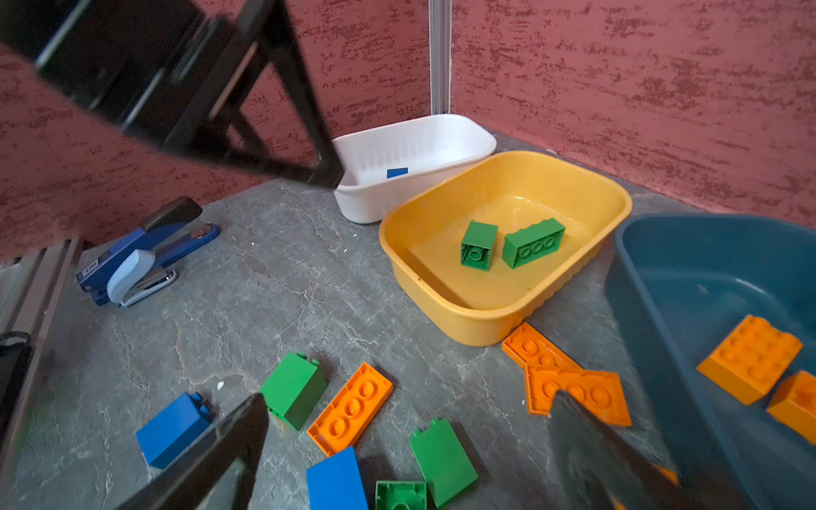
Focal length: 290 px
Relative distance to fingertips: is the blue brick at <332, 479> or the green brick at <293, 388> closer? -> Comparing distances from the fingertips to the blue brick at <332, 479> and to the green brick at <293, 388>, the shorter one belongs to the blue brick.
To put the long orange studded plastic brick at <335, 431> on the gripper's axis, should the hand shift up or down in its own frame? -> For pointing at the long orange studded plastic brick at <335, 431>, the required vertical shift in the gripper's own frame is down.
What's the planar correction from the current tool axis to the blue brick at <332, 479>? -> To line the gripper up with the blue brick at <332, 479> in its own frame, it should move 4.2 centimeters to the left and 11.2 centimeters down.
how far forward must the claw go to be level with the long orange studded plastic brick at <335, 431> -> In the pointing direction, the distance still to close between the jaws and the long orange studded plastic brick at <335, 431> is 7.5 centimeters.
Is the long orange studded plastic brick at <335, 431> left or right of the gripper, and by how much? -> The off-center distance of the long orange studded plastic brick at <335, 431> from the gripper centerline is 4.9 centimeters to the left.
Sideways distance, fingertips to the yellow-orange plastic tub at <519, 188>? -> Laterally, the yellow-orange plastic tub lies away from the gripper tips by 16.5 centimeters to the right.
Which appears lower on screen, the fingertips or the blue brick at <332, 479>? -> The blue brick at <332, 479> is lower in the picture.
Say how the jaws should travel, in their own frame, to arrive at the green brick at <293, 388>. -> In the end effector's own frame, reaching the green brick at <293, 388> takes a move of 8.2 centimeters to the left, 10.1 centimeters down and 8.9 centimeters forward.
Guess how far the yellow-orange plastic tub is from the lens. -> The scene depth at the yellow-orange plastic tub is 39.3 centimeters.
